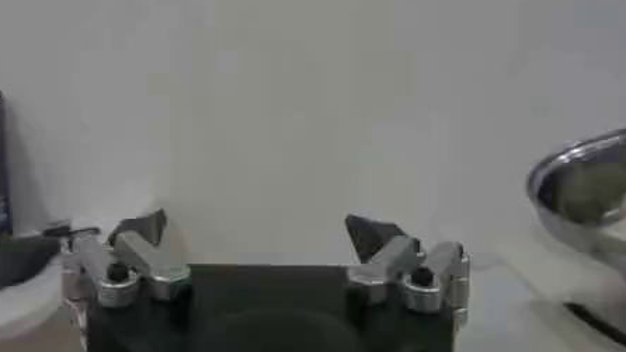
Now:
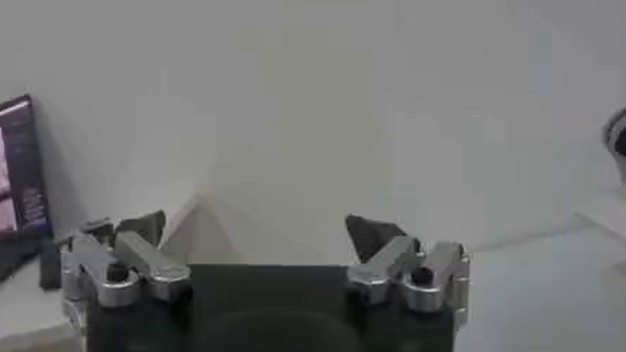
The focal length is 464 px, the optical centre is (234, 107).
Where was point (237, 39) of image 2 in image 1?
[209, 54]
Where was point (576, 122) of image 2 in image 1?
[521, 160]
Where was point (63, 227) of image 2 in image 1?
[23, 225]
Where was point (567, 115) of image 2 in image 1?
[514, 153]
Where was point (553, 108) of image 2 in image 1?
[501, 145]
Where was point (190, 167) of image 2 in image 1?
[154, 174]
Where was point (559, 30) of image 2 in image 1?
[511, 71]
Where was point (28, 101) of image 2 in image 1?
out of view
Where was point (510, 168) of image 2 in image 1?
[458, 199]
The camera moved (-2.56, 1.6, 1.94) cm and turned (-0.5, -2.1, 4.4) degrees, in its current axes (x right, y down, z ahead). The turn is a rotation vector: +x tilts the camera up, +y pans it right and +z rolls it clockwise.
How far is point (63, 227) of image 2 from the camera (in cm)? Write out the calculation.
In image 1: (23, 225)
Lens distortion: small
With the camera's turn undone = (23, 225) rotated by (0.5, 2.1, -4.4) degrees = (53, 234)
Disparity in x = 53 - 63 = -10 px
Pixels from centre = 53 - 234 = -181 px
Depth = (focal length * move right - pixels from centre * move ahead) / disparity = (464 * (-2.56) - (-181) * 1.94) / (-10) = (-1187.84 - (-351.14)) / (-10) = -836.7 / (-10) = 83.7 cm
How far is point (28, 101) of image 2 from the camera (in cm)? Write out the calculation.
In image 1: out of view, so can't triangulate
Depth: about 81.7 cm
